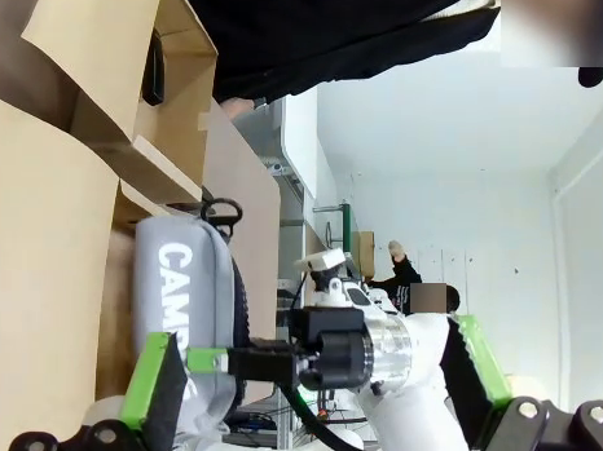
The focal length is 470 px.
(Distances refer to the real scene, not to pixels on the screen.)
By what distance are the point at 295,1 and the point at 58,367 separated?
68.2 centimetres

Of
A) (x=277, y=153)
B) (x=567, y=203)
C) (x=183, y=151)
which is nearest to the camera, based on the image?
(x=183, y=151)

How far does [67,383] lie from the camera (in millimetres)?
320

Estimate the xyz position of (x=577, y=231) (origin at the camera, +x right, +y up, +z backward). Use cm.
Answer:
(210.2, -5.9, -315.2)

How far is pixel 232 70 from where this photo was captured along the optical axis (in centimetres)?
88.4

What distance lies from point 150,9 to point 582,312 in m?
3.548

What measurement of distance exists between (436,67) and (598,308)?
2.013 meters

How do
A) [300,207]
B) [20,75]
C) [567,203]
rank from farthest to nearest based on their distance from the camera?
1. [567,203]
2. [300,207]
3. [20,75]

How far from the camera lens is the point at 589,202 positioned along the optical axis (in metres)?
2.973

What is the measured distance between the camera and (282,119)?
57.88 inches

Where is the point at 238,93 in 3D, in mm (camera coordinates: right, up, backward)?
(-129, 273, -940)

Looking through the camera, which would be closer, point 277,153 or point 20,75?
point 20,75

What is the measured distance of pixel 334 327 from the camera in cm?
47.1

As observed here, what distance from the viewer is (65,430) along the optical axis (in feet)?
0.993

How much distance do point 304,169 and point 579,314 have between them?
2644mm

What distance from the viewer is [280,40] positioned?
0.810m

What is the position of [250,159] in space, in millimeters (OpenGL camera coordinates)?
(-118, 153, -1078)

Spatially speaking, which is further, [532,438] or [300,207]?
[300,207]

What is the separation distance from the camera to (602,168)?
2.778 m

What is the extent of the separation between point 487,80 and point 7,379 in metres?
2.897

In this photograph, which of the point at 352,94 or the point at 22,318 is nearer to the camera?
the point at 22,318

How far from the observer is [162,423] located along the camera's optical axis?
0.349 feet

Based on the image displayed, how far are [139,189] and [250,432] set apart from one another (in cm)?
235.2
